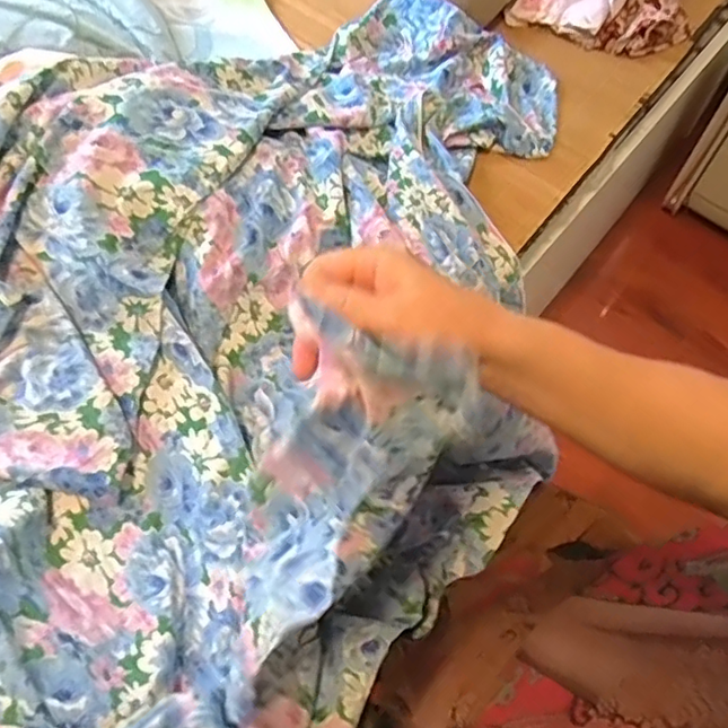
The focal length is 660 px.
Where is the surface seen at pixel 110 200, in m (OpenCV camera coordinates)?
(-0.280, -0.183, 0.757)

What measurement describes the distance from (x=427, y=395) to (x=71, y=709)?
15.91 inches

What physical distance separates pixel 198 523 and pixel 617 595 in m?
0.493

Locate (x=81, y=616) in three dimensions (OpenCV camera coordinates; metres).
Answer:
(-0.257, 0.233, 0.629)

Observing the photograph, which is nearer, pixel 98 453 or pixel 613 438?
pixel 613 438

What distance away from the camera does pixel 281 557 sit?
480 mm

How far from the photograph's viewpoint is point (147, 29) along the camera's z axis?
92.0cm

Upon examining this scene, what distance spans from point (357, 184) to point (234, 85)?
228 millimetres

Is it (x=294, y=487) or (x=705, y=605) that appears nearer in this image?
(x=705, y=605)

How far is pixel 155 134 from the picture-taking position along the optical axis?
2.578 feet

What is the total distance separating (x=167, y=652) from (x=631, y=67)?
104.6cm

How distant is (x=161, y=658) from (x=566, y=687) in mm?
429

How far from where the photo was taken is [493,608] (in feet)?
1.430

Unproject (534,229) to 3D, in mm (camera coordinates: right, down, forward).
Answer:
(235, -183, 884)

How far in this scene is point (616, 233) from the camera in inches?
60.90

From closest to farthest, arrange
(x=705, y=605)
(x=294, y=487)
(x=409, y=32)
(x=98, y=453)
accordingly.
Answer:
(x=705, y=605), (x=294, y=487), (x=98, y=453), (x=409, y=32)

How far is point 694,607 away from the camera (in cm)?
28.6

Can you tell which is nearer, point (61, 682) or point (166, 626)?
point (61, 682)

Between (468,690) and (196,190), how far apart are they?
0.602 meters

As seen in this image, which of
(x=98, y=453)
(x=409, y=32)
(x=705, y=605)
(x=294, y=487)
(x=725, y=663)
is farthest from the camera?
(x=409, y=32)

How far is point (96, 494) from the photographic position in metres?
0.701

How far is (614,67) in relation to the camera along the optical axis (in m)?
1.038

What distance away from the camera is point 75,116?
77.3 centimetres
